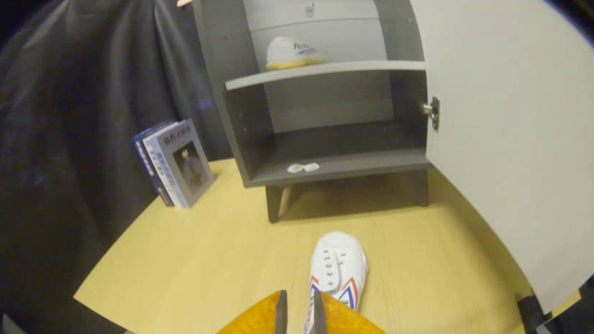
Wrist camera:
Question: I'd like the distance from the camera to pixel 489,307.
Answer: 0.198 meters

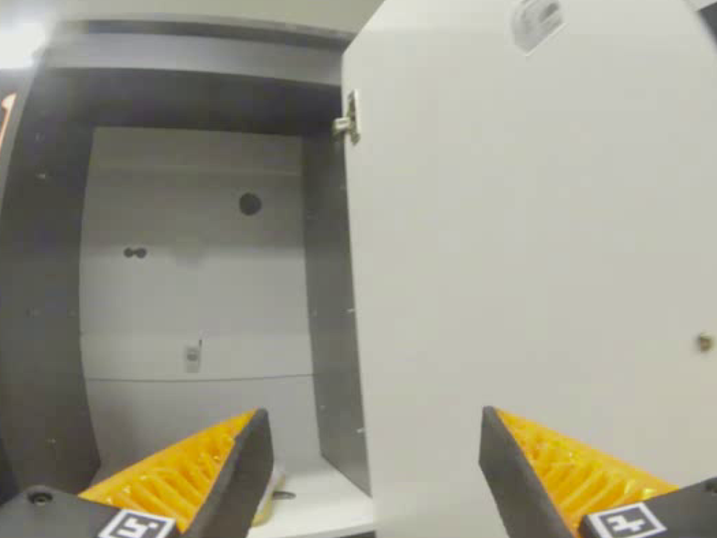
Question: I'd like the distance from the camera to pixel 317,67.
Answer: 0.478 meters

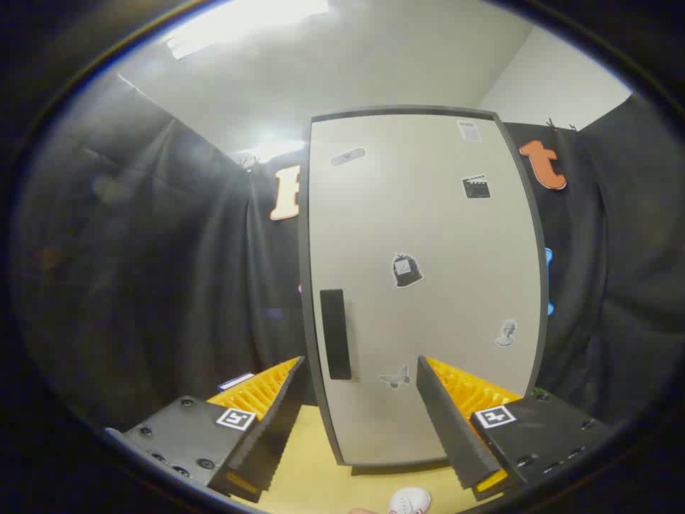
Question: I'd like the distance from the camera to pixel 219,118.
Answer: 1.244 meters

